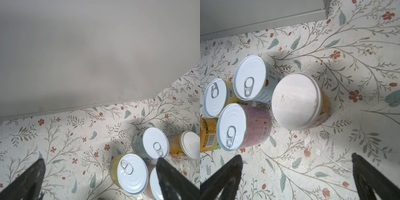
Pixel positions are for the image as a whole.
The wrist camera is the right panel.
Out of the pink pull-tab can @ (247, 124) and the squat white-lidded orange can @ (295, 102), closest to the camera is the squat white-lidded orange can.
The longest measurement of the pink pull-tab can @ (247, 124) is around 9.6 centimeters.
